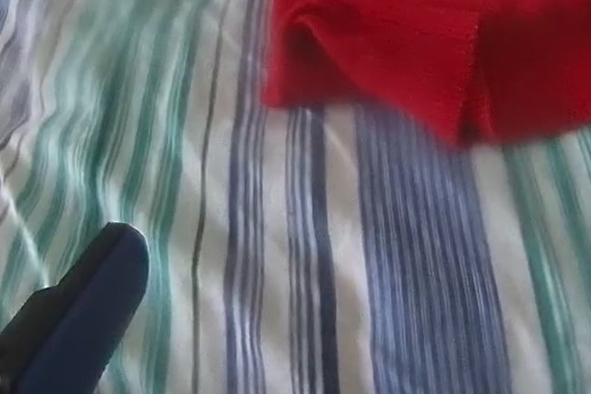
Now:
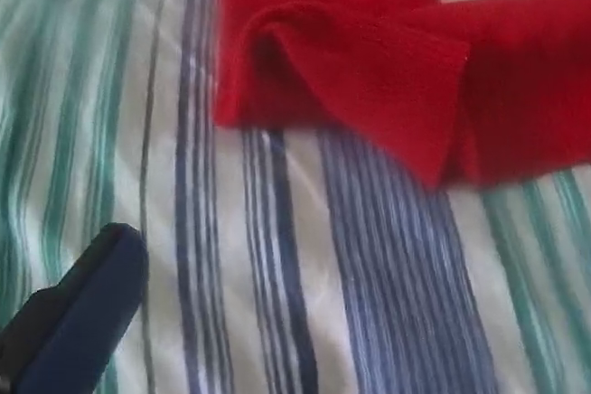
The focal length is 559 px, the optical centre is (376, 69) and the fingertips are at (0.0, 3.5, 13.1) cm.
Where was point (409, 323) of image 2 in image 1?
[422, 268]
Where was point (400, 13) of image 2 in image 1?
out of view
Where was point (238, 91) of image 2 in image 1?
[277, 77]
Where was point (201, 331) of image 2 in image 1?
[240, 275]
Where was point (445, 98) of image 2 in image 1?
[457, 67]
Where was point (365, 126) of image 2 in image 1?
[390, 97]
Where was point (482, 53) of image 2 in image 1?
[495, 23]
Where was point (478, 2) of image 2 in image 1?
out of view
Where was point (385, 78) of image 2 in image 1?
[397, 53]
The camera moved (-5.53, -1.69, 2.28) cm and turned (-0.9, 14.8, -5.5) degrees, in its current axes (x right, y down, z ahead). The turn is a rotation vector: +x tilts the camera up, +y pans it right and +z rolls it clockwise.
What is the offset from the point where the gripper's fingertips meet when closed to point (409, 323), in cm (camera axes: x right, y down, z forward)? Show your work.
In image 1: (422, 268)
Lens distortion: noticeable, but triangulation still works here
With the camera's turn undone = (422, 268) rotated by (0.9, -14.8, 5.5) degrees = (258, 258)
Parallax in x = 258 - 409 = -151 px
Pixels from centre = 258 - 376 = -118 px
Depth = (focal length * move right - pixels from centre * move ahead) / parallax = (559 * (-5.53) - (-118) * 2.28) / (-151) = (-3091.27 - (-269.04)) / (-151) = -2822.23 / (-151) = 18.7 cm
Right of the camera: about 1.2 cm
Down from the camera: about 9.2 cm
From the fingertips = (right, down, depth) - fingertips = (1.2, 9.2, 18.7) - (0.0, 3.5, 13.1) = (1.2, 5.7, 5.6) cm
Between the fingers? no
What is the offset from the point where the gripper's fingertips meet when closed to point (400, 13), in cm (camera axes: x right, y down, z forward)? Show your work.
In image 1: out of view, so can't triangulate
Depth: about 26.9 cm
Right of the camera = (x - centre x) * depth / focal length = (400 - 376) * 26.9 / 559 = 1.2 cm
Down from the camera = (y - centre y) * depth / focal length = (13 - 69) * 26.9 / 559 = -2.7 cm
From the fingertips = (right, down, depth) - fingertips = (1.2, -2.7, 26.9) - (0.0, 3.5, 13.1) = (1.2, -6.2, 13.8) cm
Between the fingers? no
